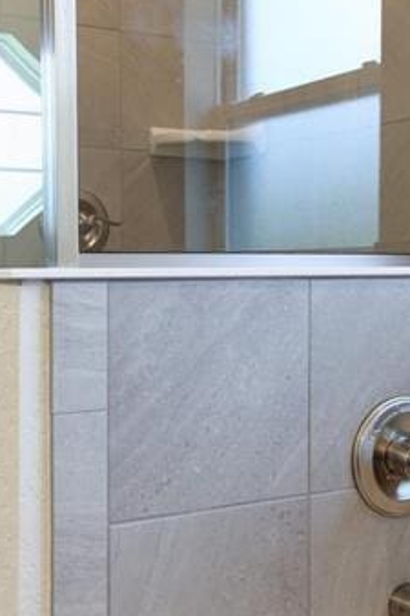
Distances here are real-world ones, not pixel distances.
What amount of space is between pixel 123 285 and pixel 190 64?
47cm

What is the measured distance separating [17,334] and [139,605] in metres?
0.37

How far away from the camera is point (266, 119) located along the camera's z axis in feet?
5.25

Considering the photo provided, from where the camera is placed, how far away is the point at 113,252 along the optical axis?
52.6 inches

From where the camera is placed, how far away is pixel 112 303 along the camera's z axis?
122 cm

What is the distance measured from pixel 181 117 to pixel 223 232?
20 centimetres

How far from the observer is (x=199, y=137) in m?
1.55

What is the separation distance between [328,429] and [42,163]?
0.52m

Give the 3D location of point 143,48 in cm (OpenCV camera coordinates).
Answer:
(-9, -38, 149)

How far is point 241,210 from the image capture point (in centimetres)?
152

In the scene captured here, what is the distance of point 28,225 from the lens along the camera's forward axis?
4.54ft

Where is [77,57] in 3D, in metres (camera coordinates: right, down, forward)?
(-0.16, -0.32, 1.30)

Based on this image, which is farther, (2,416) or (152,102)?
(152,102)

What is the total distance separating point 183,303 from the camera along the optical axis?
126 centimetres

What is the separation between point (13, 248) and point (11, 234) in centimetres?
3

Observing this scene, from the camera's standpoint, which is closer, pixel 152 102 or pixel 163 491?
pixel 163 491

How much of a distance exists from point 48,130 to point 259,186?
396 millimetres

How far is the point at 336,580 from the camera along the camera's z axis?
4.53 feet

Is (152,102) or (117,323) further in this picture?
(152,102)

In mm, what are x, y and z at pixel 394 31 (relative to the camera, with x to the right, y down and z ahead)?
(312, -455, 1646)

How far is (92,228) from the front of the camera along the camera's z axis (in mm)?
1307
